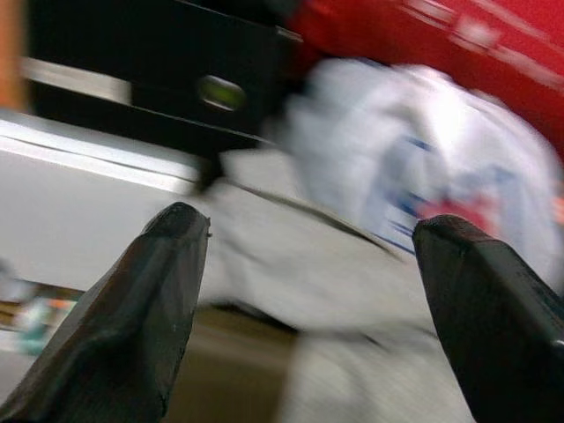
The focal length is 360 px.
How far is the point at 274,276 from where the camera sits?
0.236m

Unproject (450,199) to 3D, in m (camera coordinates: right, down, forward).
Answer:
(0.150, -0.007, 0.313)

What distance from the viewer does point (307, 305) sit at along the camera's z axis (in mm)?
230

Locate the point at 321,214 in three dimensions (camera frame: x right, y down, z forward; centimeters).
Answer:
(3.1, 0.5, 27.9)

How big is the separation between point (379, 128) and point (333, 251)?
0.145 m

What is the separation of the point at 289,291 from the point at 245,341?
0.144 feet

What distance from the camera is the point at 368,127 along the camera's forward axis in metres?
0.344

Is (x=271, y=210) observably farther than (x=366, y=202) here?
No

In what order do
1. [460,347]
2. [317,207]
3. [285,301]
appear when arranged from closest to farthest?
[460,347]
[285,301]
[317,207]

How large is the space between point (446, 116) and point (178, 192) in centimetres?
25.7

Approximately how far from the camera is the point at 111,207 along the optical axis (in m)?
0.345

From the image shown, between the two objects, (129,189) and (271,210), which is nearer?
(271,210)

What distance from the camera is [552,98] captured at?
1.237 ft

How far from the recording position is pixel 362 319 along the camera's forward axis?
0.766 ft

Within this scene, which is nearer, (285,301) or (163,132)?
(285,301)

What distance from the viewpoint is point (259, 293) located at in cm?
23.6

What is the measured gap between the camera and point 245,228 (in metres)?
0.256

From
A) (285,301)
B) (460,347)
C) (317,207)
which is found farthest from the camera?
(317,207)

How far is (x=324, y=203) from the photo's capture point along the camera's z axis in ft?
1.016

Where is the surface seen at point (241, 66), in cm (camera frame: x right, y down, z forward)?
(-3.3, -11.7, 29.5)

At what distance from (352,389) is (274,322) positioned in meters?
0.066

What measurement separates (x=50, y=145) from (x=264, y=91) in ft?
0.674

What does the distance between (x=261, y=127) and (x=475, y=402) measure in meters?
0.282
